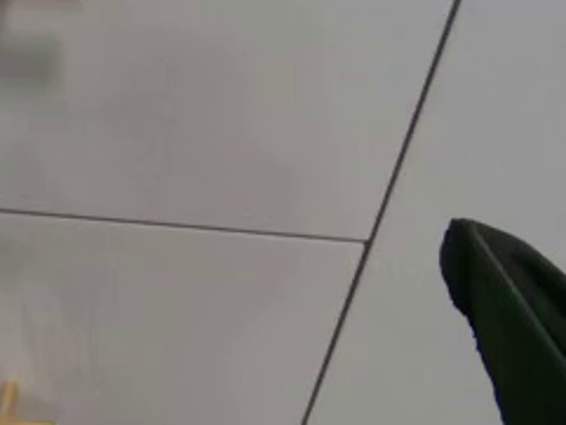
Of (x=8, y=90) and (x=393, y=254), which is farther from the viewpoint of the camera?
(x=393, y=254)

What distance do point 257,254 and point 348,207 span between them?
1.72 inches

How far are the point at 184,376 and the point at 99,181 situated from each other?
0.416 ft

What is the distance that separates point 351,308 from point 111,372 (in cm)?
12.0

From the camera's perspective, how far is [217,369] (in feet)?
1.265

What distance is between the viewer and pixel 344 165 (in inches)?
12.82

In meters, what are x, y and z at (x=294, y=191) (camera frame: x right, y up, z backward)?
(0.003, 0.009, -0.328)

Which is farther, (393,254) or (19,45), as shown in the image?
(393,254)

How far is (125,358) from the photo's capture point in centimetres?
36.9

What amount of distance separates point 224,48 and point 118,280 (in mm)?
117

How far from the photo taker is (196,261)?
0.340m

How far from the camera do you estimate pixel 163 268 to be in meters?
0.340

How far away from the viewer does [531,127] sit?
1.091 feet

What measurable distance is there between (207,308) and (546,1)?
7.14 inches

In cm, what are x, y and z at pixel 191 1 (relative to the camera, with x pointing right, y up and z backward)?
(-3.2, 7.3, -27.0)

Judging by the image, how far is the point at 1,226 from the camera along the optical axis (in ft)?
1.011

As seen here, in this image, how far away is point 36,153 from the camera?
0.292m

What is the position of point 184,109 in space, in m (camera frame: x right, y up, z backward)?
(-0.038, 0.040, -0.295)

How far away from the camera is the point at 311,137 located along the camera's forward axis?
314 millimetres

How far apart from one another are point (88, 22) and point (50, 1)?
0.015m
